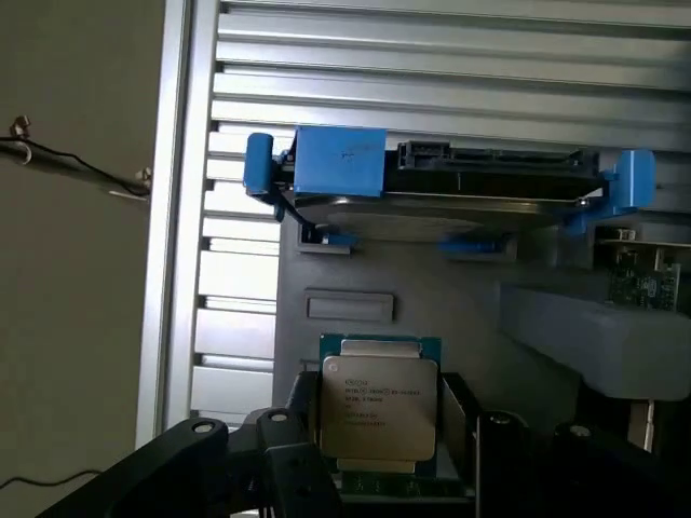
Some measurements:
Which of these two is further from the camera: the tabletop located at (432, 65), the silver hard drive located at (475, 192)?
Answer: The tabletop is the more distant one.
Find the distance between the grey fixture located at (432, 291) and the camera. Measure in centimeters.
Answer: 27.1 centimeters or so.
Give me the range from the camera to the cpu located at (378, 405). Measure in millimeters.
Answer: 138 millimeters or so.
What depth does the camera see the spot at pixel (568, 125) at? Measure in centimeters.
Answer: Roughly 27.4 centimeters from the viewpoint.
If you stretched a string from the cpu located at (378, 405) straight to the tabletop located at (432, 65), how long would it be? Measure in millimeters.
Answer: 229 millimeters or so.
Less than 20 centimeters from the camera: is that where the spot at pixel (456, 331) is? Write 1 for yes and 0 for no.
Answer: 0
